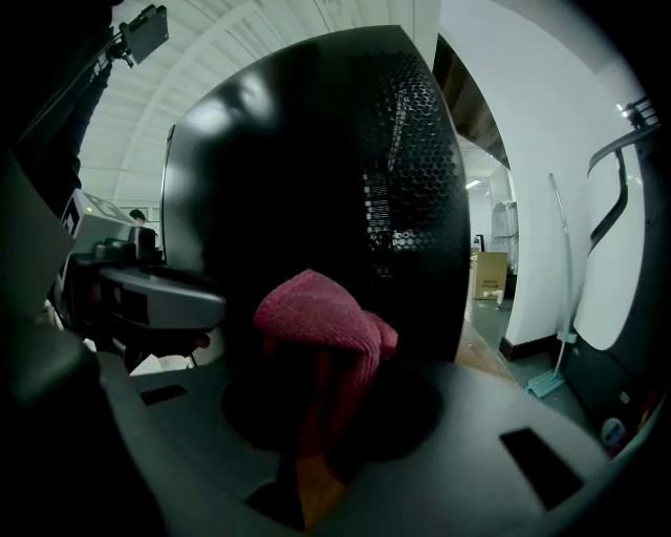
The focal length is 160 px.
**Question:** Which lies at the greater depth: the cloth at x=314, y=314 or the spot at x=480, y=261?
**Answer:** The spot at x=480, y=261

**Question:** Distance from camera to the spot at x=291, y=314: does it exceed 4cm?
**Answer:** Yes

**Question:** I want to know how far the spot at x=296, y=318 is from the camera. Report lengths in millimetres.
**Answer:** Approx. 87mm

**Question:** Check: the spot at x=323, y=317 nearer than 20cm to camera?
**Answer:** Yes

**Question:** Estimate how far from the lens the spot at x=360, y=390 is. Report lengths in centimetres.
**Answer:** Approx. 7.8cm

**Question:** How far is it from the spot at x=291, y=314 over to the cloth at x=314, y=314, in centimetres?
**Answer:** Approx. 1.3cm

